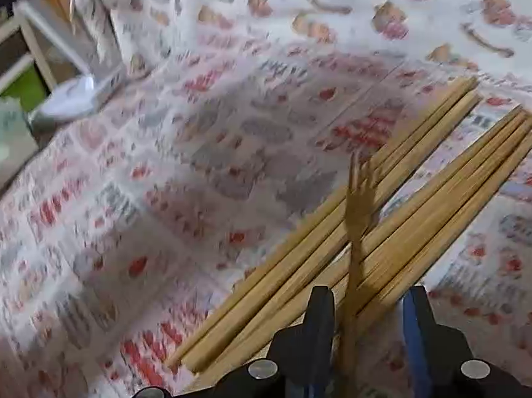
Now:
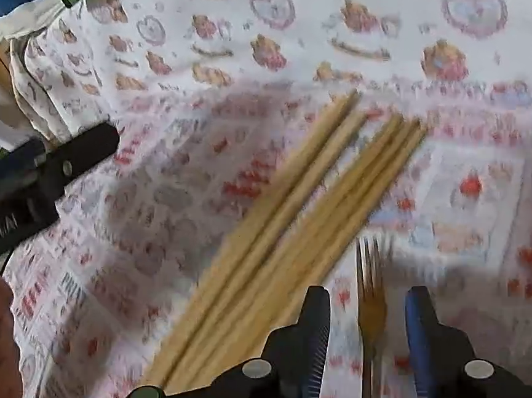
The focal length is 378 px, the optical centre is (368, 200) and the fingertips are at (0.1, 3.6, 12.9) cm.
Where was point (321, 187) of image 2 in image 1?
[446, 150]
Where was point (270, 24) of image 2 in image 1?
out of view
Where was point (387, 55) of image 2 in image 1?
[510, 53]
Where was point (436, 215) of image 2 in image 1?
out of view
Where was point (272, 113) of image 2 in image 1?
[386, 77]
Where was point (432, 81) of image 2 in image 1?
out of view
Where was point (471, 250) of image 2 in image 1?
out of view
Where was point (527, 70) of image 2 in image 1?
out of view
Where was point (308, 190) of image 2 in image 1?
[428, 149]
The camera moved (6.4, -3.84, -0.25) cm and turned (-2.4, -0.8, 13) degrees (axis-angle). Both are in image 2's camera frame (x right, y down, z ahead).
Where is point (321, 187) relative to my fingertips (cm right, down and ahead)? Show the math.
Match in image 1: (446, 150)
Lens distortion: small
Corrected for the turn = (446, 150) rotated by (2.4, 0.8, -13) degrees = (437, 117)
Parallax in x = 437 - 321 = 116 px
Pixels from centre = 437 - 368 = 69 px
Depth = (focal length * move right - pixels from centre * move ahead) / parallax = (378 * 6.4 - 69 * (-0.25)) / 116 = (2419.2 - (-17.25)) / 116 = 2436.45 / 116 = 21.0 cm
Right of the camera = (x - centre x) * depth / focal length = (321 - 368) * 21.0 / 378 = -2.6 cm
Down from the camera = (y - centre y) * depth / focal length = (187 - 200) * 21.0 / 378 = -0.7 cm
From the fingertips = (right, down, depth) - fingertips = (-2.6, -0.7, 21.0) - (0.1, 3.6, 12.9) = (-2.7, -4.3, 8.1) cm
Between the fingers? no
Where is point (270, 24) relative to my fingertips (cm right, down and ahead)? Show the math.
Match in image 1: out of view, so can't triangulate
Estimated depth ~ 23.9 cm
Right of the camera ~ -6.9 cm
Down from the camera ~ -12.3 cm
From the fingertips = (right, down, depth) - fingertips = (-6.9, -12.3, 23.9) - (0.1, 3.6, 12.9) = (-7.0, -15.9, 11.0) cm
Between the fingers? no
